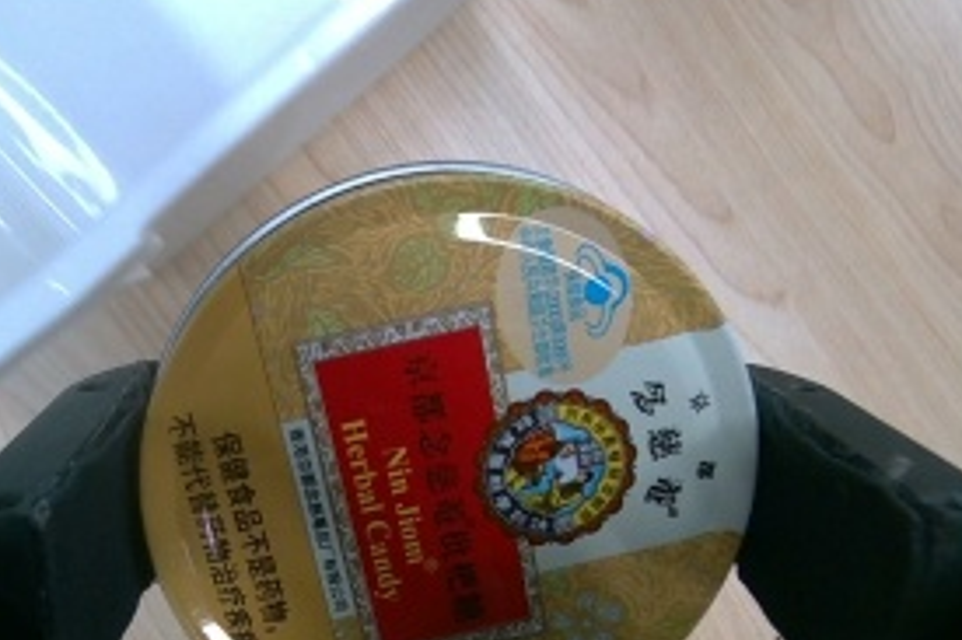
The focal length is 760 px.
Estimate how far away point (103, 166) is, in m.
0.229
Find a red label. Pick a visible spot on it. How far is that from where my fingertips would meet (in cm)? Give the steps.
Where the fingertips would meet: at (436, 411), depth ~ 11.2 cm
Red label: at (407, 393), depth ~ 7.4 cm
Ahead = object depth - fingertip depth = 7.4 - 11.2 = -3.8 cm
Right of the fingertips ~ -0.6 cm
Down from the fingertips ~ -0.4 cm
Total distance = sqrt(ahead**2 + right**2 + down**2) = sqrt((-3.8)**2 + (-0.6)**2 + (-0.4)**2) = 3.9 cm
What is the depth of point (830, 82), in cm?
23.8
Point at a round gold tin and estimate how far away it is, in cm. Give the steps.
Position in the image: (446, 449)
Edge pixels: (141, 458), (753, 458)
Size in the image = 753 - 141 = 612 px
Actual size ~ 6.3 cm
Depth = focal length * actual size / size in the image = 760 * 6.3 / 612 = 7.8 cm
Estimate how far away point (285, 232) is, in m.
0.072
